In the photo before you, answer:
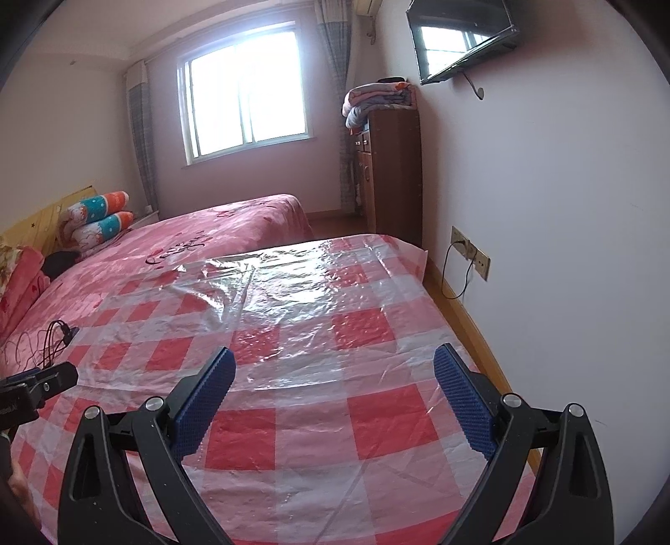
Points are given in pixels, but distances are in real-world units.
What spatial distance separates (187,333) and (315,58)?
272.4cm

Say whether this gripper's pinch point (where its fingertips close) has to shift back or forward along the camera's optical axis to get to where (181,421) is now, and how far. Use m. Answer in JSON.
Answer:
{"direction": "back", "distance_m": 0.068}

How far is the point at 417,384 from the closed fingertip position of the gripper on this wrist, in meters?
0.100

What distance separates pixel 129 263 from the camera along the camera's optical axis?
86.7 cm

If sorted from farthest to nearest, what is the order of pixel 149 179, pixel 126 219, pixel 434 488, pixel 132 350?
1. pixel 149 179
2. pixel 126 219
3. pixel 132 350
4. pixel 434 488

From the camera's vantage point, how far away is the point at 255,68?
1.930m

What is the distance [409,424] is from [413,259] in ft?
1.147

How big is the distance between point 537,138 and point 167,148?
322.9cm

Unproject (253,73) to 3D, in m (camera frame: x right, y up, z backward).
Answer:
(-0.878, 2.133, -1.960)

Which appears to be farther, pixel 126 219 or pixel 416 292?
pixel 126 219

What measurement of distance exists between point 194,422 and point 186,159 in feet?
10.183

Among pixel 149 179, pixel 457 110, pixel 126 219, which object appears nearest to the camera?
pixel 457 110

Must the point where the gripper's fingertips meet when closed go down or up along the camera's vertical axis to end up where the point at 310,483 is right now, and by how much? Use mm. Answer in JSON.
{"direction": "down", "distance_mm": 96}

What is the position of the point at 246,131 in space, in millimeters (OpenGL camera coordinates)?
(-963, 1547, -2289)

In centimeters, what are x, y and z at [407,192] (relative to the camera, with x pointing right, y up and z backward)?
(42.6, 52.6, -149.2)

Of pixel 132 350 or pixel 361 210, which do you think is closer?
pixel 132 350

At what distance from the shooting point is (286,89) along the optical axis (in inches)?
81.88

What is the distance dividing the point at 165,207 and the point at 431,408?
3.300 metres

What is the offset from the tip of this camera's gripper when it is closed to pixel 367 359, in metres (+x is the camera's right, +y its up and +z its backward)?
(0.025, -0.037, -0.093)

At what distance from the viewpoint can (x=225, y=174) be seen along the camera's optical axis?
7.949ft

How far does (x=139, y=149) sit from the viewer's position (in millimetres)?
2044

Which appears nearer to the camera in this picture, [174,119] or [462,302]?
[462,302]

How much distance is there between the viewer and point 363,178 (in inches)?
74.40

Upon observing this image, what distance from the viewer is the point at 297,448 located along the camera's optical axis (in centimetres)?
15.2

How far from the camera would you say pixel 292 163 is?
7.911 feet

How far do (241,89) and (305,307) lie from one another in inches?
111.65

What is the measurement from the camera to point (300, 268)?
1.305 ft
